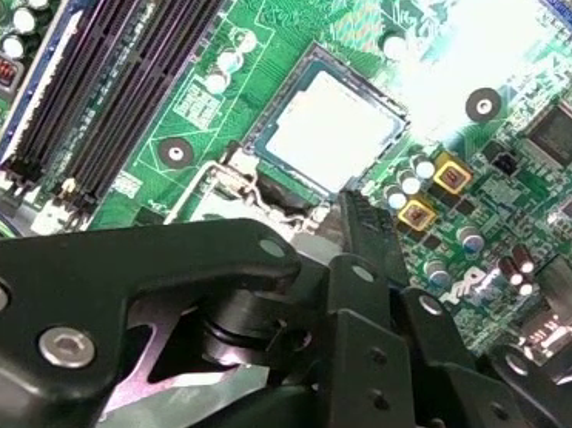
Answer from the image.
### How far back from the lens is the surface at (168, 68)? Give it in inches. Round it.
Roughly 8 in from the viewpoint.

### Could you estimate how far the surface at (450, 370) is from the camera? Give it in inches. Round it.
4 in, roughly.

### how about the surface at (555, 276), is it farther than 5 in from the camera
yes

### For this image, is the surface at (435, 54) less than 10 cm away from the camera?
no

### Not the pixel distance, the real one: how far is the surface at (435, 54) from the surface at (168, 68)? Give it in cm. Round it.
I get 9 cm.

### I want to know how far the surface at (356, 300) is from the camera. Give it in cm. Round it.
The surface at (356, 300) sits about 11 cm away.

